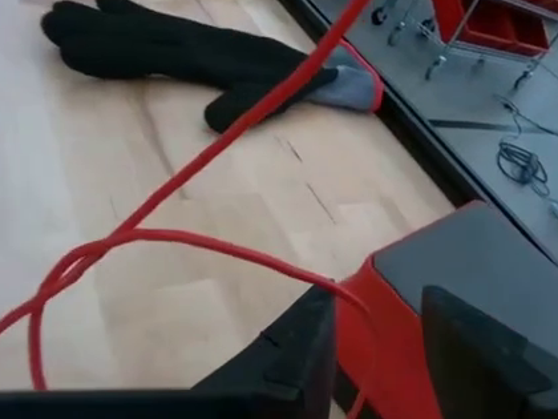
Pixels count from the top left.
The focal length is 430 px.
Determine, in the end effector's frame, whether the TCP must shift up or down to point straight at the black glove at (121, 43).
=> Move up.
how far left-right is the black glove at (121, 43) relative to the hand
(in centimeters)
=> That's 13.6 cm to the left.
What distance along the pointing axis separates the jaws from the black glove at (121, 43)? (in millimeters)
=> About 169 mm, forward only.
